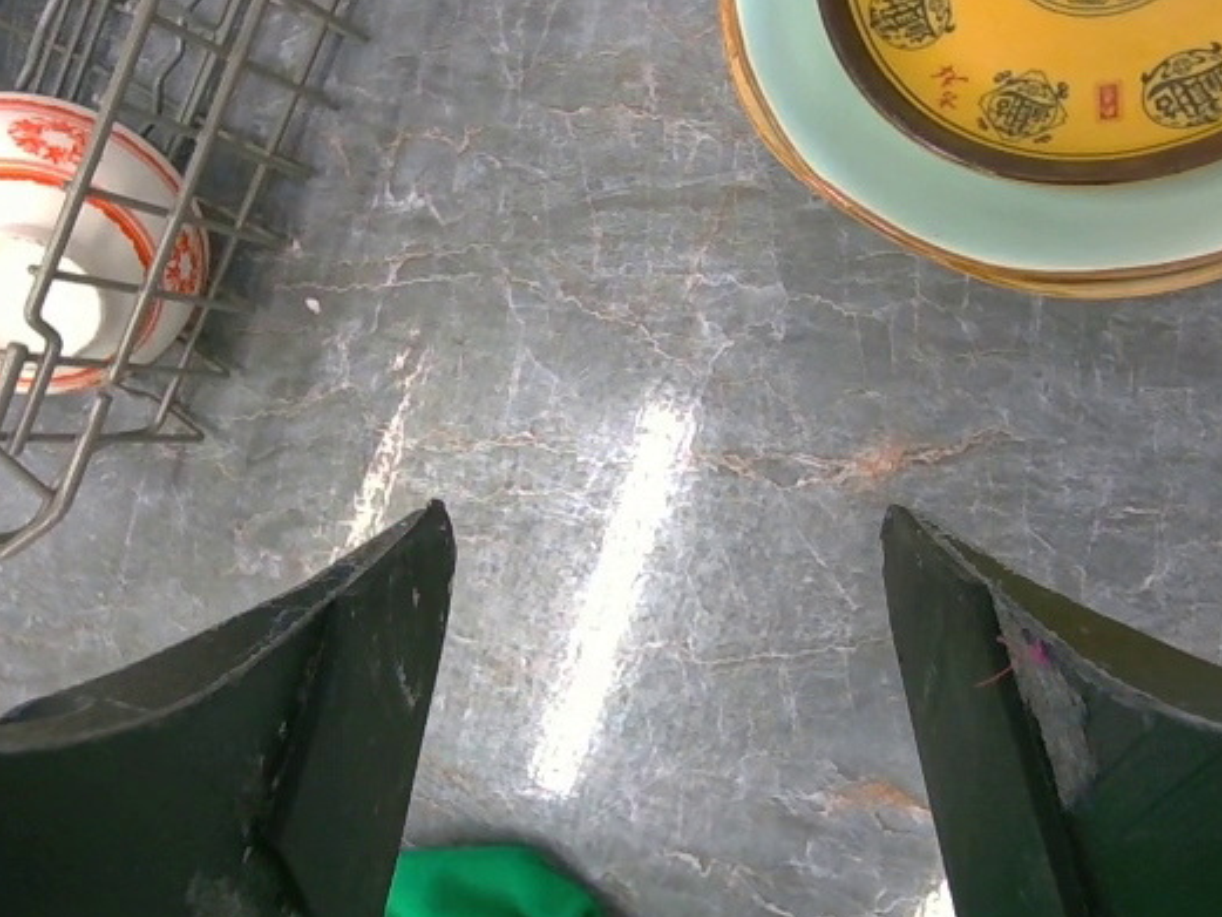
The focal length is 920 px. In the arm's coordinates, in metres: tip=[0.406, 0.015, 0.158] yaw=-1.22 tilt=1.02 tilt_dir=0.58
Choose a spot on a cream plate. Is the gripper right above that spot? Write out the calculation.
Cream plate: pixel (1002, 223)
Spot straight below the gripper: (837, 523)
Error right in the image ~ 0.053 m
Error up in the image ~ 0.076 m
Image right, in the arm's axes = (cos(yaw), sin(yaw)) = (cos(-1.22), sin(-1.22)) = (0.344, -0.939)
Image up, in the arm's axes = (-sin(yaw), cos(yaw)) = (0.939, 0.344)
Move = error right * image right + error up * image up = 0.053 * (0.344, -0.939) + 0.076 * (0.939, 0.344) = (0.090, -0.024) m
Target = tip + move = (0.406, 0.015) + (0.090, -0.024) = (0.496, -0.009) m
Length of the move = sqrt(0.090**2 + (-0.024)**2) = 0.093 m
Lined up (within 0.02 m)? 0.093 >= 0.02, so no
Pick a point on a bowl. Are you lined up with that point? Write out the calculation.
Bowl: pixel (8, 148)
Spot straight below the gripper: (837, 523)
Error right in the image ~ -0.269 m
Error up in the image ~ 0.132 m
Image right, in the arm's axes = (cos(yaw), sin(yaw)) = (cos(-1.22), sin(-1.22)) = (0.344, -0.939)
Image up, in the arm's axes = (-sin(yaw), cos(yaw)) = (0.939, 0.344)
Move = error right * image right + error up * image up = -0.269 * (0.344, -0.939) + 0.132 * (0.939, 0.344) = (0.031, 0.298) m
Target = tip + move = (0.406, 0.015) + (0.031, 0.298) = (0.437, 0.313) m
Length of the move = sqrt(0.031**2 + 0.298**2) = 0.300 m
Lined up (within 0.02 m)? 0.300 >= 0.02, so no
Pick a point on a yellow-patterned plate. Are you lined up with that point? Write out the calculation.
Yellow-patterned plate: pixel (1066, 12)
Spot straight below the gripper: (837, 523)
Error right in the image ~ 0.073 m
Error up in the image ~ 0.135 m
Image right, in the arm's axes = (cos(yaw), sin(yaw)) = (cos(-1.22), sin(-1.22)) = (0.344, -0.939)
Image up, in the arm's axes = (-sin(yaw), cos(yaw)) = (0.939, 0.344)
Move = error right * image right + error up * image up = 0.073 * (0.344, -0.939) + 0.135 * (0.939, 0.344) = (0.152, -0.022) m
Target = tip + move = (0.406, 0.015) + (0.152, -0.022) = (0.558, -0.007) m
Length of the move = sqrt(0.152**2 + (-0.022)**2) = 0.154 m
Lined up (within 0.02 m)? 0.154 >= 0.02, so no
